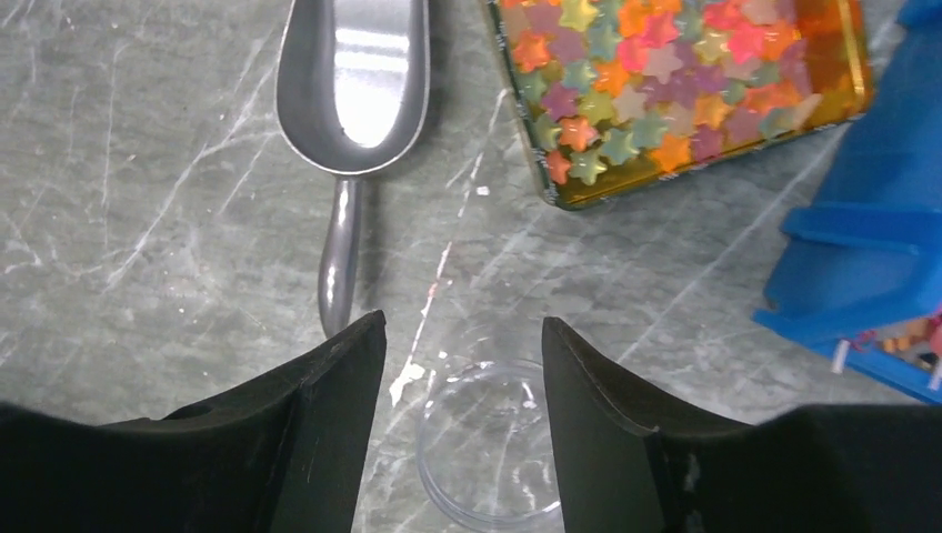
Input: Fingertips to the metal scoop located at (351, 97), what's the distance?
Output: The metal scoop located at (351, 97) is 7.7 inches away.
